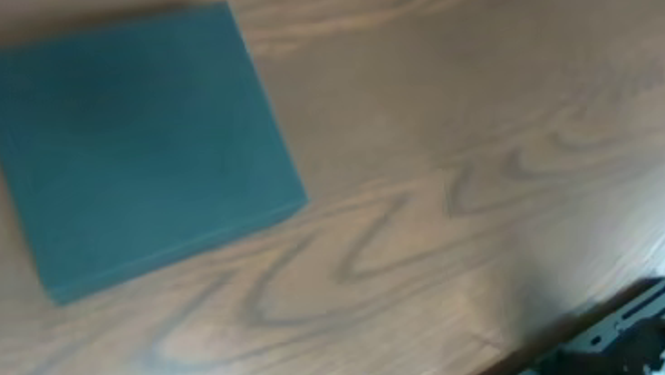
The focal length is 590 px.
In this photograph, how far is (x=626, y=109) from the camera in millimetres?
745

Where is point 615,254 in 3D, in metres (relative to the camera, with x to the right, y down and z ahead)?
(0.328, 0.078, 0.681)

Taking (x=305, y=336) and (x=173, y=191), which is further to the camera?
(x=305, y=336)

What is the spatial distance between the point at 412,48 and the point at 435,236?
0.209 m

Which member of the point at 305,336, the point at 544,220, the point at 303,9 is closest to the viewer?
the point at 305,336

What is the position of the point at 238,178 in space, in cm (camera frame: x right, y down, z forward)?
(-7.3, -0.7, 45.6)

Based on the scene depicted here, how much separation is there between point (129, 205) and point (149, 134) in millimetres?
56

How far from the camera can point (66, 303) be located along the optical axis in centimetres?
46.4

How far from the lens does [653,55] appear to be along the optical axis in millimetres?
787

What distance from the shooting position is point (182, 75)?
1.508 feet

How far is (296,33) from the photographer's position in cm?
60.2

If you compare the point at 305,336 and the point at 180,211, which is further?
the point at 305,336

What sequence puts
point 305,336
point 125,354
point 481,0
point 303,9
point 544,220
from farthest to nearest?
point 481,0 → point 544,220 → point 303,9 → point 305,336 → point 125,354

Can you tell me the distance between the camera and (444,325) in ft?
1.905

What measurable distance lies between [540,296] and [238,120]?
1.246 ft

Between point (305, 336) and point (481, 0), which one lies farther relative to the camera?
point (481, 0)

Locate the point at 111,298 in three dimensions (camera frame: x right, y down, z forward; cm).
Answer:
(-18.2, 9.1, 47.8)

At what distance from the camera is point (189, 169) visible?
17.46 inches

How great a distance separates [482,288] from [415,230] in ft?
0.310

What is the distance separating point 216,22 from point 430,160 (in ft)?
0.865

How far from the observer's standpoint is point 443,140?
63.4cm

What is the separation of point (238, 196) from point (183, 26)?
0.143 metres

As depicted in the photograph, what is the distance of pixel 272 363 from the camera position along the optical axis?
0.511m
